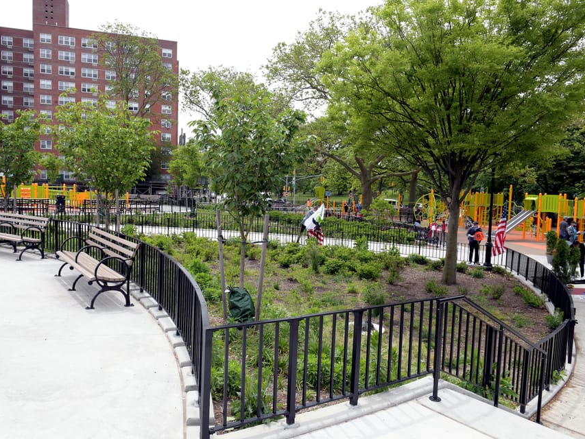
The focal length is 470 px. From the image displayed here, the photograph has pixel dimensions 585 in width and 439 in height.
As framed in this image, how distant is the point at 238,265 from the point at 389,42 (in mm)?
8226

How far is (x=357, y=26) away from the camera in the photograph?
27.8 metres

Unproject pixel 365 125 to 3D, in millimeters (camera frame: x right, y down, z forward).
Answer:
(1959, -2521, 12705)

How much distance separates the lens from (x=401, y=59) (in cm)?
1167

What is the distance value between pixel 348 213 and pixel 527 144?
2179 centimetres

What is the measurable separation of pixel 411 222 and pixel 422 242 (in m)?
10.5

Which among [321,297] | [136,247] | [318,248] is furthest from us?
[318,248]

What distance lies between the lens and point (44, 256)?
11.7 meters

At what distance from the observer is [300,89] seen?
30.2 m

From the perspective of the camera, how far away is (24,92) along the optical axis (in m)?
70.4

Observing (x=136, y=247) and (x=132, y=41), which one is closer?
(x=136, y=247)

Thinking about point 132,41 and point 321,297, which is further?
point 132,41

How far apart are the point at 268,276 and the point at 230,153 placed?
19.4 ft

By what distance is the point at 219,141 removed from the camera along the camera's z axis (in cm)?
683

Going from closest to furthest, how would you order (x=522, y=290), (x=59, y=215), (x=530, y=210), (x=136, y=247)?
(x=136, y=247)
(x=522, y=290)
(x=59, y=215)
(x=530, y=210)

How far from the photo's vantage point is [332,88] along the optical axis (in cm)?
1308

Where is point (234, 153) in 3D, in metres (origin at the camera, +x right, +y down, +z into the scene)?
(-0.81, -0.93, 6.63)

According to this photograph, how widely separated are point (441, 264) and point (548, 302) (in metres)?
4.28

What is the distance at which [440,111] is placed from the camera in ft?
38.8

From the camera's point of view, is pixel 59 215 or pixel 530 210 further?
pixel 530 210

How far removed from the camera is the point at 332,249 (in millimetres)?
15366

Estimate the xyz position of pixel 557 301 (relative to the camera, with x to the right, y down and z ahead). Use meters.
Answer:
(5.90, 1.83, 10.72)

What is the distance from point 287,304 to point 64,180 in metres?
62.7
